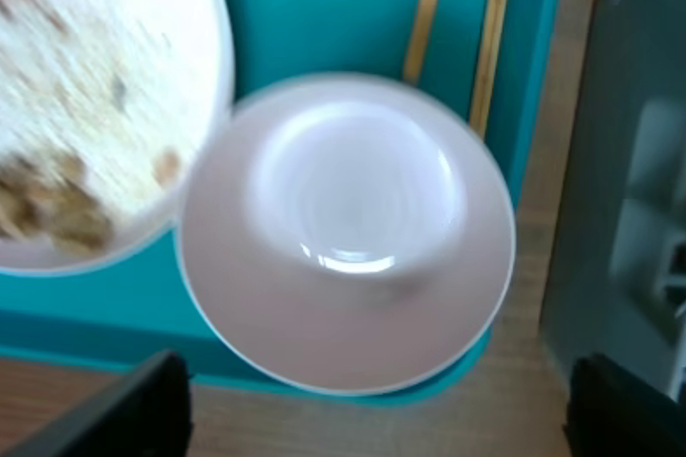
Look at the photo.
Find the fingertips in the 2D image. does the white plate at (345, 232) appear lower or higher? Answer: In the 2D image, the white plate at (345, 232) appears higher than the fingertips.
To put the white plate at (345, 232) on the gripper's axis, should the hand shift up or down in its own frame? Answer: Move the gripper down.
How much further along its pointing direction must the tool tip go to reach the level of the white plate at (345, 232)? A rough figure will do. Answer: 0.14 m ahead.
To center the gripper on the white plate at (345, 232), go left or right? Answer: Should be left.
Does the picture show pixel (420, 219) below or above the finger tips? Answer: Pixel (420, 219) appears above the finger tips in the picture.
